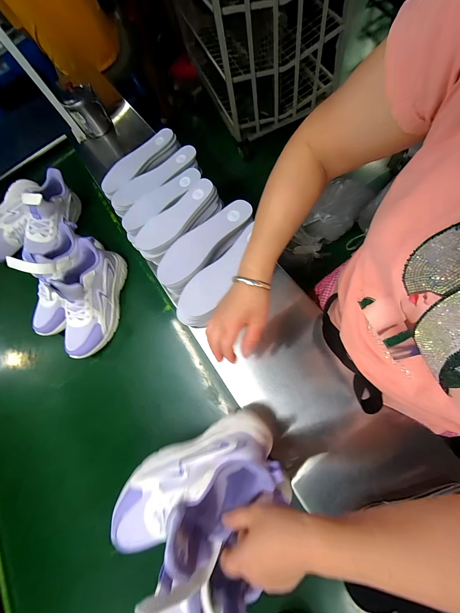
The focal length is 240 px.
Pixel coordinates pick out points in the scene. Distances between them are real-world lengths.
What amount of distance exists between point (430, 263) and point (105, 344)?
593mm

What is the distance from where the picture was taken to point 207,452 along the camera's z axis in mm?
335

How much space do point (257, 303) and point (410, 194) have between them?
0.574 feet

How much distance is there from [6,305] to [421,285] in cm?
107.2

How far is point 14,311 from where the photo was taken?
788mm

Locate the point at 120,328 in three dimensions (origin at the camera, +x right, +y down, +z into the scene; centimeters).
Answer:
(-26.1, 5.1, 57.1)

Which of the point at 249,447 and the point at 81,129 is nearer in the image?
the point at 249,447

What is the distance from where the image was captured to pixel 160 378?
0.507 metres

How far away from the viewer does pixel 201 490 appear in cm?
29.5

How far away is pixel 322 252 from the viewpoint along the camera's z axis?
1.185 metres

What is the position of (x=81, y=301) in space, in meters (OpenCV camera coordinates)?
(-0.321, -0.011, 0.517)

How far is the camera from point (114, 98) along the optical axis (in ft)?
2.988

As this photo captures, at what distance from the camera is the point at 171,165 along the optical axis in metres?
0.573

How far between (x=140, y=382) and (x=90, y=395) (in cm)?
11.6

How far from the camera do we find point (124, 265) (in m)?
0.604

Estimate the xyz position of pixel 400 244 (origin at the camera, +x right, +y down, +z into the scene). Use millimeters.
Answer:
(149, -54, 206)

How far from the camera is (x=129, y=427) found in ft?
1.469

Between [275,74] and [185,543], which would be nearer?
[185,543]

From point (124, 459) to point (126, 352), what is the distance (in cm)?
20.5

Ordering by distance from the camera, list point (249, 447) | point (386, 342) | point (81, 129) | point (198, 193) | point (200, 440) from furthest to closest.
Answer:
point (81, 129) → point (198, 193) → point (200, 440) → point (249, 447) → point (386, 342)

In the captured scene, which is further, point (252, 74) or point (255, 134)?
point (255, 134)

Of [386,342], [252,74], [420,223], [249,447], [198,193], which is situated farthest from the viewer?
[252,74]

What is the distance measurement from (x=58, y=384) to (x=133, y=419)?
9.48 inches
